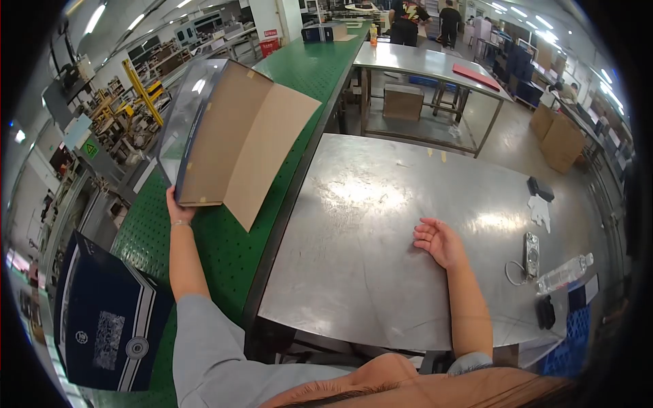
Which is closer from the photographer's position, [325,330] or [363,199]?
[325,330]

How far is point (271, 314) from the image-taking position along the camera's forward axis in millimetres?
423

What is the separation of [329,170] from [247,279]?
1.295 ft

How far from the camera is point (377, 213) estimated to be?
53.8cm

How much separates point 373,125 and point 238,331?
7.236ft

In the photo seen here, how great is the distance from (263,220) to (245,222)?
51 mm

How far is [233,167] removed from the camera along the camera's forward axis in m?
0.567

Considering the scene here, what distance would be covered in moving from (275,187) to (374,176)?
0.978ft

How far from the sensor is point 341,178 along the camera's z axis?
61.3 centimetres

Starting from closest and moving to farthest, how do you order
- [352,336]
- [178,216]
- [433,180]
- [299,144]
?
[352,336]
[178,216]
[433,180]
[299,144]

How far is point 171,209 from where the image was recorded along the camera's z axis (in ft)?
1.543

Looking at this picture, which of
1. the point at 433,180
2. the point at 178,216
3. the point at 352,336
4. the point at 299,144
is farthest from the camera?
the point at 299,144

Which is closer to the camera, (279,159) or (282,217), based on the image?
(279,159)

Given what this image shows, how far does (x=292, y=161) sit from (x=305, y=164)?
44mm

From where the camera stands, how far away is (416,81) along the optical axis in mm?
2172

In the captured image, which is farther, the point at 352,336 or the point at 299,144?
the point at 299,144

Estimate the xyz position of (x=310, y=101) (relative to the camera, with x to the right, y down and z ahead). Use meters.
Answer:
(-0.030, -0.266, 0.470)

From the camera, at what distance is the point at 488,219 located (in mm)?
480

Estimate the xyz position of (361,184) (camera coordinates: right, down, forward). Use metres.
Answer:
(0.112, -0.069, 0.592)

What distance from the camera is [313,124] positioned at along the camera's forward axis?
772 mm

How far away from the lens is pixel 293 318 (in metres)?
0.413

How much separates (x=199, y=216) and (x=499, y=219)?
0.936m

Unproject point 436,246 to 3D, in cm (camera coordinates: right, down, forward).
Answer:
(27.6, 9.2, 44.4)
